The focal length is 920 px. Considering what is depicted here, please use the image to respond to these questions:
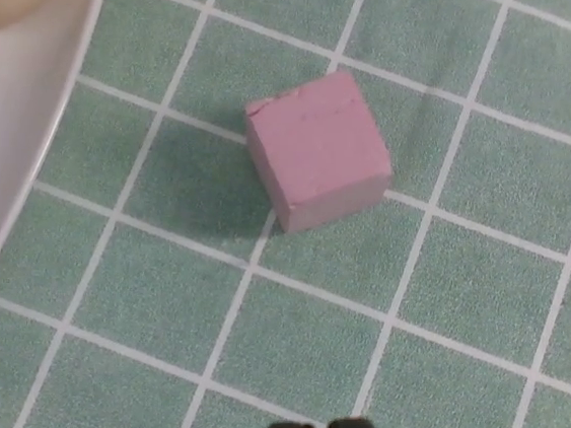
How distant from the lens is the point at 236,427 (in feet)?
0.966

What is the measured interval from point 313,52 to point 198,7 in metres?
0.045

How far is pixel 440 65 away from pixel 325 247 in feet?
0.260

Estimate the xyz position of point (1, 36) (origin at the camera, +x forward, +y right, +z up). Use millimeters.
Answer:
(318, -97, 61)

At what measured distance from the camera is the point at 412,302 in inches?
12.05

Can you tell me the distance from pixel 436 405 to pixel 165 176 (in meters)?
0.119

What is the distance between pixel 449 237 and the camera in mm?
312

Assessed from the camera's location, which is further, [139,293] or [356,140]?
[139,293]

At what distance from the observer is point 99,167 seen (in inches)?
12.53

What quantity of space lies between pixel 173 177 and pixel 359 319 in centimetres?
8.0

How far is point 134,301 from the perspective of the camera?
0.306 metres

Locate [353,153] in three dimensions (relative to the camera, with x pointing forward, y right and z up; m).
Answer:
(0.281, 0.021, 0.018)

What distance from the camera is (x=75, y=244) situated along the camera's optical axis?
1.019ft

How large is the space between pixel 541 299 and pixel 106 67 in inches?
6.72

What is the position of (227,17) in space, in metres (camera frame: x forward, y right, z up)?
(0.335, -0.021, 0.071)

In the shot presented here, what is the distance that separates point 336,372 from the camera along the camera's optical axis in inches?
11.79

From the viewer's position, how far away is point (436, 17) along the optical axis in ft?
1.100

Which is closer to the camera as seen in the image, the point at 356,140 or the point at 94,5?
the point at 356,140

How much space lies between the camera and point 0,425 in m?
0.294

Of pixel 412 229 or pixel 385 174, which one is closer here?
pixel 385 174

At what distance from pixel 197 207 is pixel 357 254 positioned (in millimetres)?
57
